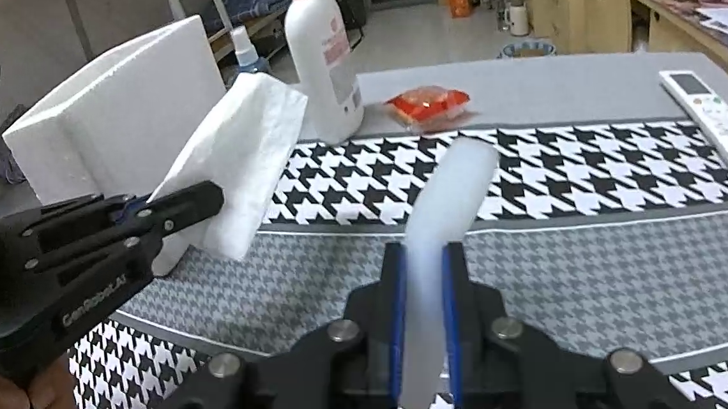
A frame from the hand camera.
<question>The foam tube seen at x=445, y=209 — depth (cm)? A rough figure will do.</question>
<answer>13 centimeters</answer>
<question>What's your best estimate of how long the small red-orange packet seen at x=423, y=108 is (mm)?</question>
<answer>75 millimeters</answer>
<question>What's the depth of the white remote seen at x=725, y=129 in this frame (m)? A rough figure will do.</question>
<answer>0.27 meters</answer>
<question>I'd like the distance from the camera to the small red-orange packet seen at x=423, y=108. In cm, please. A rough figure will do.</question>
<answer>37 centimeters</answer>
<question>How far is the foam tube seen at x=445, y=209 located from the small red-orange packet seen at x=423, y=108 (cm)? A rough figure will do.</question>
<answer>24 centimeters</answer>
